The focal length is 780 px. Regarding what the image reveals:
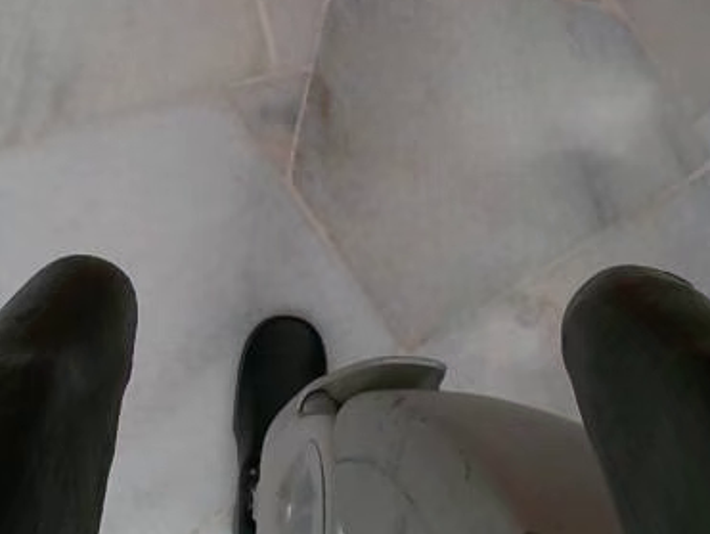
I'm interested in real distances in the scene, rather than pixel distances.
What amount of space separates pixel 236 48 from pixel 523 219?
0.27m

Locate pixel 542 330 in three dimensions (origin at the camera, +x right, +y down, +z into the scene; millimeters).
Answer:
(154, 53, 658)

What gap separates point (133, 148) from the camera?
61.0cm

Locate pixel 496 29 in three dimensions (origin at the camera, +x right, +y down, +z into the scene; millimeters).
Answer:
(116, -196, 656)

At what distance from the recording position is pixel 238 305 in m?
0.62

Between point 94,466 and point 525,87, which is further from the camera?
point 525,87

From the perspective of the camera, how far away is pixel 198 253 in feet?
2.02

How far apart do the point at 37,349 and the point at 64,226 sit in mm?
564

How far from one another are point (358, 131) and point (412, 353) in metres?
0.19

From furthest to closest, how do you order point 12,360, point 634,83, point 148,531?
point 634,83 → point 148,531 → point 12,360

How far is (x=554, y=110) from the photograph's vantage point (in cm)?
66.3

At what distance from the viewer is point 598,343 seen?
0.10 metres

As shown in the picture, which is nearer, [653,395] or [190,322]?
[653,395]

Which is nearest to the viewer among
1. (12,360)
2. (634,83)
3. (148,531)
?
(12,360)

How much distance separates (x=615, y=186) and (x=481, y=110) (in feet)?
0.43

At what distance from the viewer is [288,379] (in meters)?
0.59

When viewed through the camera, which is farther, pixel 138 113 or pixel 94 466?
pixel 138 113

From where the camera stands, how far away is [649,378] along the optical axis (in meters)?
0.09

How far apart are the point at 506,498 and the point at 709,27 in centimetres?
65.5

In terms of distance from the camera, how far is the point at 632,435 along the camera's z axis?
0.09 m

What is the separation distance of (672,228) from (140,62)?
46.2cm

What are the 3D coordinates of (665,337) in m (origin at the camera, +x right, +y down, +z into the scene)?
(0.033, 0.008, 0.086)

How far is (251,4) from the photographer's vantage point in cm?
62.4
